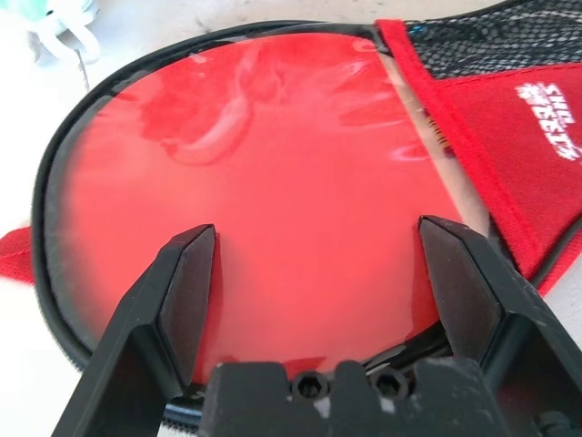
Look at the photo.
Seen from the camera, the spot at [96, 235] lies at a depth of 5.2 in.
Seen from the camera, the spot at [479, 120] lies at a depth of 5.7 in.
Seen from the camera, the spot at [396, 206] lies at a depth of 5.2 in.
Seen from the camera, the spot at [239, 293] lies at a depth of 4.7 in.
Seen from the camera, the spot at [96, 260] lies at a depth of 5.0 in.
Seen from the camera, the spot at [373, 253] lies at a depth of 4.9 in.
